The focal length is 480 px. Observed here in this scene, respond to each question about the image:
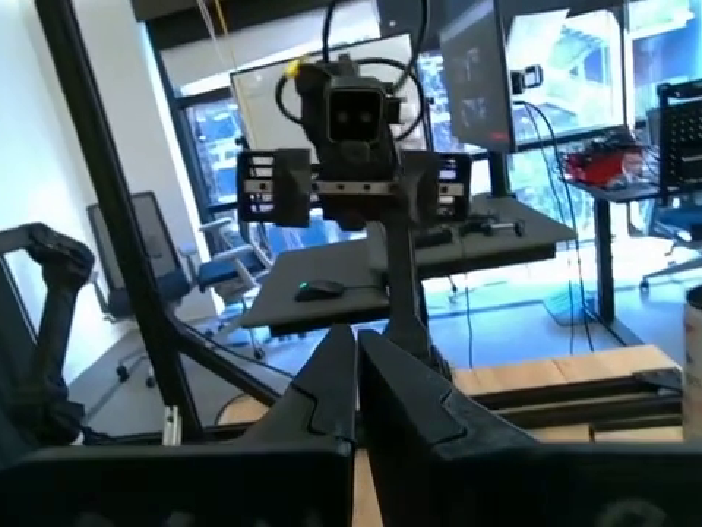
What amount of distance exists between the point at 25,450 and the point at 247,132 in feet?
7.514

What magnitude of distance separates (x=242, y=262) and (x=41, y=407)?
2.306 m

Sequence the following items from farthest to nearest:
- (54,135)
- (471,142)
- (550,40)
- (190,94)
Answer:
(190,94) → (54,135) → (550,40) → (471,142)

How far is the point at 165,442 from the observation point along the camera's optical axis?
69.6 cm

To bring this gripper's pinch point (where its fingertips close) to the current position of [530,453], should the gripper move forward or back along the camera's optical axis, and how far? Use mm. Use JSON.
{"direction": "back", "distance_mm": 71}

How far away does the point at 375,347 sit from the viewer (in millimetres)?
92

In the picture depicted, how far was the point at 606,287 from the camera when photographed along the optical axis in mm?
2582

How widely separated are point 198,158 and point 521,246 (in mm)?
3179

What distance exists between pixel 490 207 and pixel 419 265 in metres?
0.409

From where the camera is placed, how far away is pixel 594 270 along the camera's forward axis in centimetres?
286.3

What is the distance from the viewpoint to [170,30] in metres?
3.411

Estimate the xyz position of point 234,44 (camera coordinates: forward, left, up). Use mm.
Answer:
(3414, 857, 1604)

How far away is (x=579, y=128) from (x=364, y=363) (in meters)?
3.695

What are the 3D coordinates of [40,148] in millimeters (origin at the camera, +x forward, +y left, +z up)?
(2973, 2048, 757)

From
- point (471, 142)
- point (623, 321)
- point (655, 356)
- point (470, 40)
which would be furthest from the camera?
point (623, 321)

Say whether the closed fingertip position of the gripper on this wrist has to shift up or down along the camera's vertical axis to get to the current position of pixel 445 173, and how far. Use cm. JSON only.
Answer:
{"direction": "up", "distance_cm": 9.1}

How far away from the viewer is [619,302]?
2798 mm

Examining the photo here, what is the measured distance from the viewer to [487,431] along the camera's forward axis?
63mm

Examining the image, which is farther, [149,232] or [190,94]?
[190,94]

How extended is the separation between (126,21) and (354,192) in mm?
3626

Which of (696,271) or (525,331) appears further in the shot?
(696,271)

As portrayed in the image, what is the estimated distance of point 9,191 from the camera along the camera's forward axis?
268.0 centimetres

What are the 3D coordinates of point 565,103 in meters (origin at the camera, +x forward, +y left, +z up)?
(3.282, -1.438, 1.082)

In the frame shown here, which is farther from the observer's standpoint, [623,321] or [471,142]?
[623,321]

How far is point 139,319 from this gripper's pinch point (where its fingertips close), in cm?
64.4

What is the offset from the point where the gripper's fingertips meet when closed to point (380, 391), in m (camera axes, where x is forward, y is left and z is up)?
(-0.029, -0.001, -0.003)

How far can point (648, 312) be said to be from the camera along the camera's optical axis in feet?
8.653
